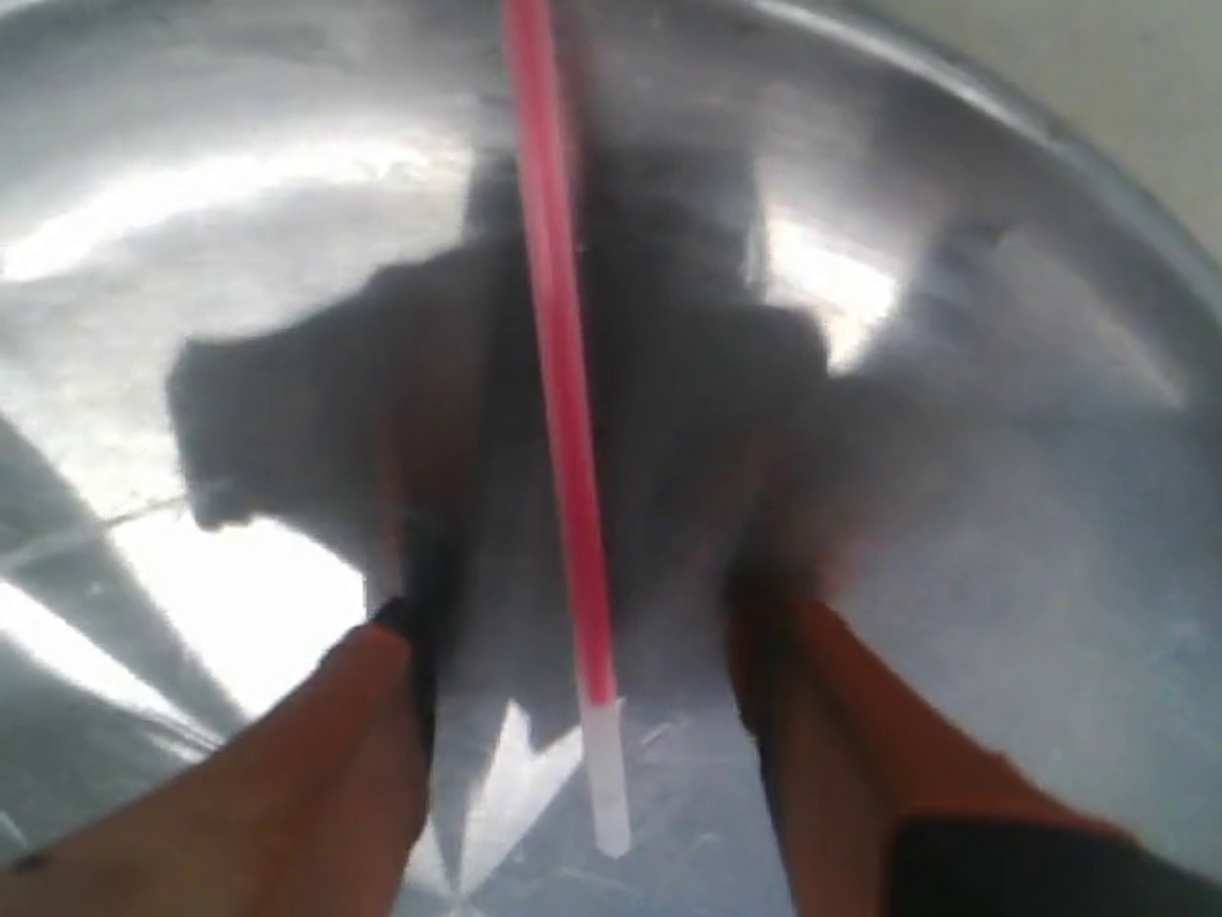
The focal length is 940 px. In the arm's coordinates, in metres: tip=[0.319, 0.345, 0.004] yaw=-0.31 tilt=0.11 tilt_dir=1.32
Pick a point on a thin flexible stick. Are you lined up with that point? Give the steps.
Thin flexible stick: pixel (558, 383)
Where the gripper would land: (604, 667)
Gap right in the picture ≈ -0.006 m
Gap up in the picture ≈ 0.039 m
Picture right, in the arm's axes = (cos(yaw), sin(yaw)) = (cos(-0.31), sin(-0.31)) = (0.952, -0.305)
Picture up, in the arm's axes = (-sin(yaw), cos(yaw)) = (0.305, 0.952)
Move = gap right · picture right + gap up · picture up = -0.006 · (0.952, -0.305) + 0.039 · (0.305, 0.952) = (0.006, 0.039) m
Target = tip + move = (0.319, 0.345) + (0.006, 0.039) = (0.325, 0.384) m
Distance to move = √(0.006² + 0.039²) = 0.039 m
Lined up (within 0.02 m)? 0.039 ≥ 0.02, so no
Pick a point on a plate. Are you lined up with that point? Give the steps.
Plate: pixel (993, 383)
Where the gripper would land: (604, 667)
Gap right in the picture ≈ 0.042 m
Gap up in the picture ≈ 0.040 m
Picture right, in the arm's axes = (cos(yaw), sin(yaw)) = (cos(-0.31), sin(-0.31)) = (0.952, -0.305)
Picture up, in the arm's axes = (-sin(yaw), cos(yaw)) = (0.305, 0.952)
Move = gap right · picture right + gap up · picture up = 0.042 · (0.952, -0.305) + 0.040 · (0.305, 0.952) = (0.052, 0.025) m
Target = tip + move = (0.319, 0.345) + (0.052, 0.025) = (0.371, 0.370) m
Distance to move = √(0.052² + 0.025²) = 0.058 m
Lined up (within 0.02 m)? 0.058 ≥ 0.02, so no
